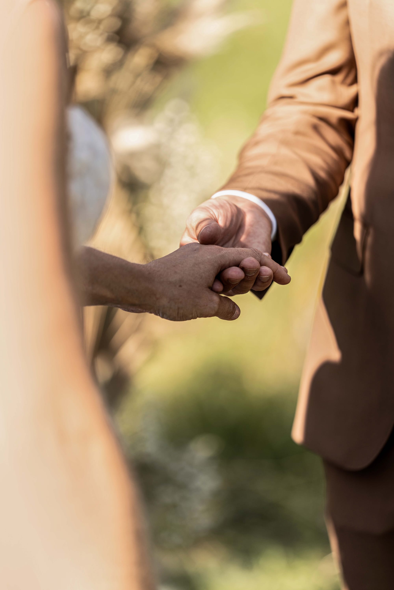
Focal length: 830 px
**The white shirt cuff — depth in inches? A rough figure will do. Write numbers in words.**
forty inches

**Nearer to camera: point (287,154), or point (115,505)?**
point (115,505)

**Distance of point (364,177) from the lens in inches? A rough figure will do. Write numbers in words.**
thirty-nine inches

**how far between the white shirt cuff at (253,200) and point (287,154)
Use inches. A rough figure will do. Write numbers in words.**
three inches

**Would you say point (366,341) sits under 30 inches away from the camera?**
no

